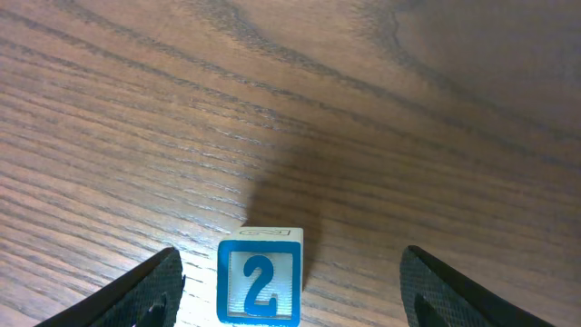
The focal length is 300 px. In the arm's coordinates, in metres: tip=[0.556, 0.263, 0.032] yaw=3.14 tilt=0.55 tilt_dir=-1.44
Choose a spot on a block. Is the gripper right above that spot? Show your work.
Block: pixel (260, 250)
Spot straight below the gripper: (288, 265)
Error right in the picture ≈ -0.010 m
Error up in the picture ≈ 0.005 m
Picture right, in the arm's axes = (cos(yaw), sin(yaw)) = (cos(3.14), sin(3.14)) = (-1.000, 0.002)
Picture up, in the arm's axes = (-sin(yaw), cos(yaw)) = (-0.002, -1.000)
Move = error right · picture right + error up · picture up = -0.010 · (-1.000, 0.002) + 0.005 · (-0.002, -1.000) = (0.010, -0.005) m
New position = tip + move = (0.556, 0.263) + (0.010, -0.005) = (0.566, 0.258) m
Distance to move = √(0.010² + (-0.005)²) = 0.011 m
Lined up (within 0.02 m)? 0.011 < 0.02, so yes
